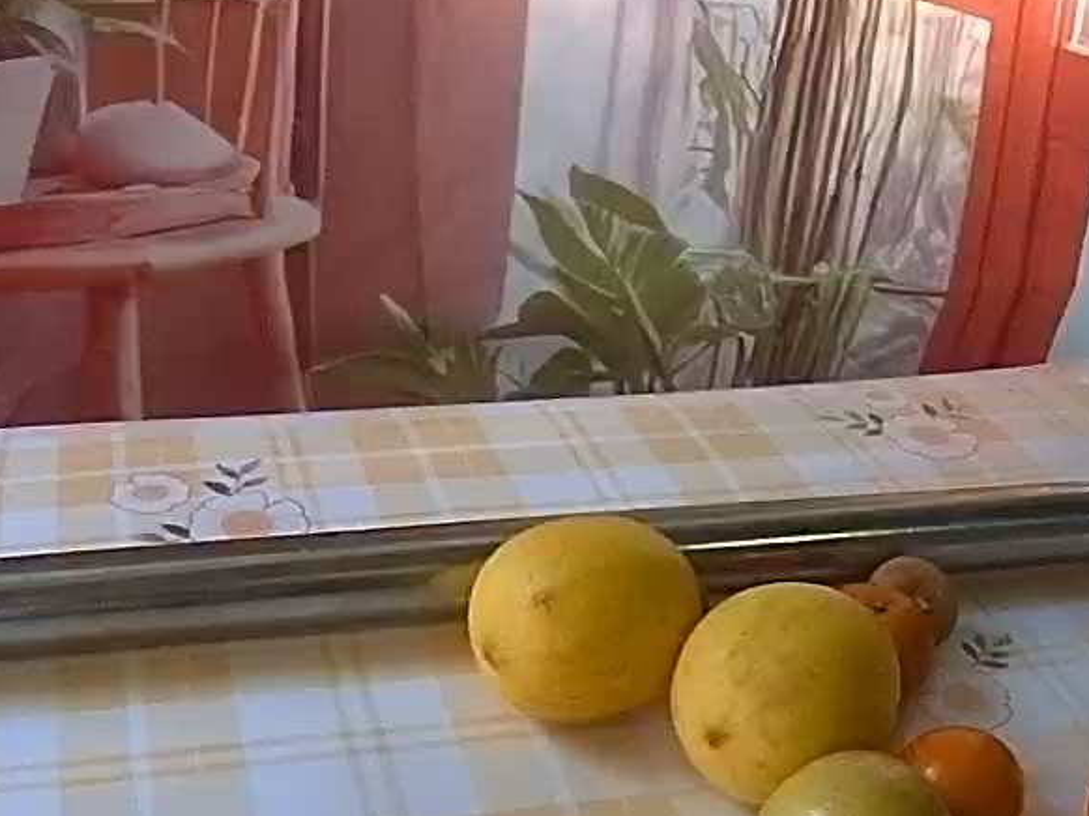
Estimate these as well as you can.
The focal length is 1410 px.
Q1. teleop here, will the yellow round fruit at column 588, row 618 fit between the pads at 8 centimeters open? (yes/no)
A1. yes

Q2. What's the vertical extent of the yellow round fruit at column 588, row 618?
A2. approximately 5.1 centimeters

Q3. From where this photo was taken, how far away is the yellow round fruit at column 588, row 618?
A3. approximately 35.0 centimeters

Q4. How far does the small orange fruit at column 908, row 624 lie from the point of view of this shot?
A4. approximately 38.3 centimeters

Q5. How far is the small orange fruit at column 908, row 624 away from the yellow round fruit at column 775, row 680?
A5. approximately 7.5 centimeters

